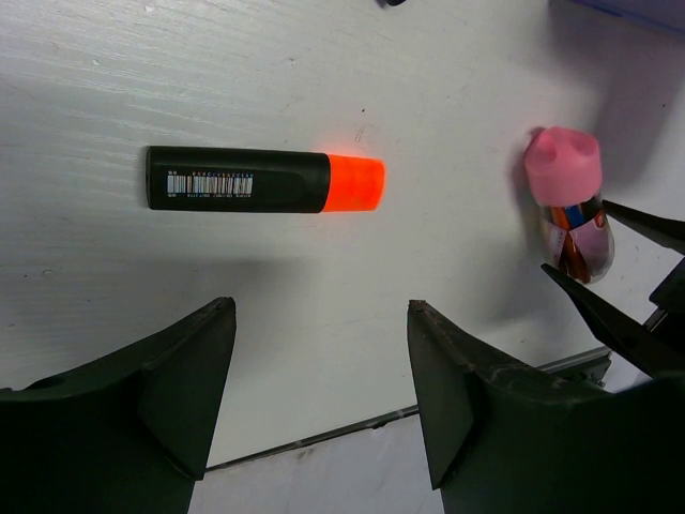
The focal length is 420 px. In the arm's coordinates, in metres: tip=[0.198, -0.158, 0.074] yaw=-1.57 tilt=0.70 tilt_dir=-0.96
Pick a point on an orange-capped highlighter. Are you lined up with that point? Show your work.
Orange-capped highlighter: at (188, 179)
Spot straight below the gripper: (247, 243)
Gap right in the image: about -0.024 m
Gap up in the image: about 0.038 m
Image right, in the arm's axes = (cos(yaw), sin(yaw)) = (cos(-1.57), sin(-1.57)) = (0.001, -1.000)
Image up, in the arm's axes = (-sin(yaw), cos(yaw)) = (1.000, 0.001)
Move = gap right * image right + gap up * image up = -0.024 * (0.001, -1.000) + 0.038 * (1.000, 0.001) = (0.038, 0.024) m
New position = tip + move = (0.198, -0.158) + (0.038, 0.024) = (0.236, -0.134) m
Distance to move = sqrt(0.038^2 + 0.024^2) = 0.045 m
Lined up (within 0.02 m)? 0.045 >= 0.02, so no
